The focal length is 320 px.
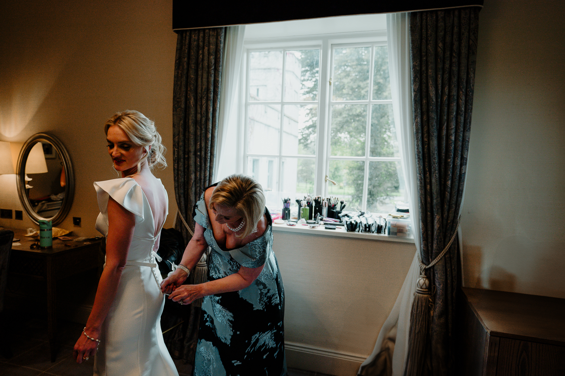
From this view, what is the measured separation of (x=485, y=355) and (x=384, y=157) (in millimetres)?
1437

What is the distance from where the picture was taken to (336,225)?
2.34 metres

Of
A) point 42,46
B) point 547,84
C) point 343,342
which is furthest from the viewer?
point 42,46

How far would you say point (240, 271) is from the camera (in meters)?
1.46

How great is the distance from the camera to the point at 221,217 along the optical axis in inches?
55.3

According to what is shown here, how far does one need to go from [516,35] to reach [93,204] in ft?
11.2

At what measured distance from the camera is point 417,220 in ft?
6.57

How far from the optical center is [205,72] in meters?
2.32

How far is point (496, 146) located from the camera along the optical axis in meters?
1.97

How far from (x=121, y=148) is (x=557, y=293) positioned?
99.8 inches

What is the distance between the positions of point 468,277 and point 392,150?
102 cm

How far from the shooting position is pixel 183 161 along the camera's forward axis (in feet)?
7.85

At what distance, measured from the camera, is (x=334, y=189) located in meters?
2.61

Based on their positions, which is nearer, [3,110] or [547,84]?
[547,84]

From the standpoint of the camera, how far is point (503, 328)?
1.45 m

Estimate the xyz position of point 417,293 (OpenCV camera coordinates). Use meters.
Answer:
(0.83, 0.65, 1.96)

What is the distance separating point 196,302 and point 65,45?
2.53 m

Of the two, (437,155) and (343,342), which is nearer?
(437,155)

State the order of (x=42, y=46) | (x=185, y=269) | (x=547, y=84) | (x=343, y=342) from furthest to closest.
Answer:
1. (x=42, y=46)
2. (x=343, y=342)
3. (x=547, y=84)
4. (x=185, y=269)

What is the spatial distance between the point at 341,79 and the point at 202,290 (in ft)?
6.38

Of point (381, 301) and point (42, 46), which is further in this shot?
point (42, 46)

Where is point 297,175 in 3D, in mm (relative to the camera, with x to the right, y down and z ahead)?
(126, -108, 2699)

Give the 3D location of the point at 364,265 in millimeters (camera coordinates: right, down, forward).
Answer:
(560, 534, 2186)
